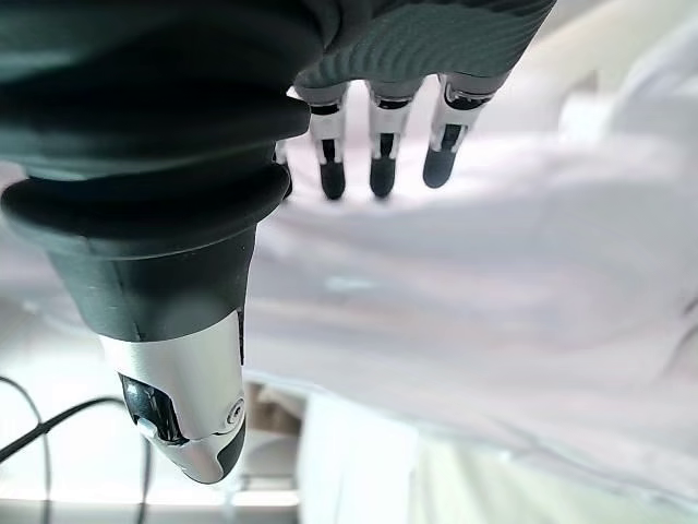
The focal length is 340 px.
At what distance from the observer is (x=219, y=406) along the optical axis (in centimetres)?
8.4

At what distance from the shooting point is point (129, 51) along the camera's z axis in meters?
0.040

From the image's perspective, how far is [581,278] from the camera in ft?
0.593

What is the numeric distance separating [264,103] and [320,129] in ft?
0.313

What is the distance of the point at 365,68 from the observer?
10.7cm

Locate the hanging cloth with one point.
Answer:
(490,272)

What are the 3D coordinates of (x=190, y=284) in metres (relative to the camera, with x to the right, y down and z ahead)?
(-0.026, 0.001, 0.063)

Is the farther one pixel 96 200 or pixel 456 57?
pixel 456 57

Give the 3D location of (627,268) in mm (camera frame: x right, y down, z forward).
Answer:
(150, -5, 175)

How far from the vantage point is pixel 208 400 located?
0.081m

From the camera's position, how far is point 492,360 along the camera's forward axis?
185 mm

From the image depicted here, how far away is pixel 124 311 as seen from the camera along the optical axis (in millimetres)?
61

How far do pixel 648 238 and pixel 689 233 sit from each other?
18 millimetres

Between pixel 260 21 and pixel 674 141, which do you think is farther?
pixel 674 141

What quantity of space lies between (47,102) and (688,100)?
0.280 metres

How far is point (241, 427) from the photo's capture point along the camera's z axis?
0.093m

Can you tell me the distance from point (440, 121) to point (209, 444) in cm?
15.6

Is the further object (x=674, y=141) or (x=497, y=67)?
(x=674, y=141)
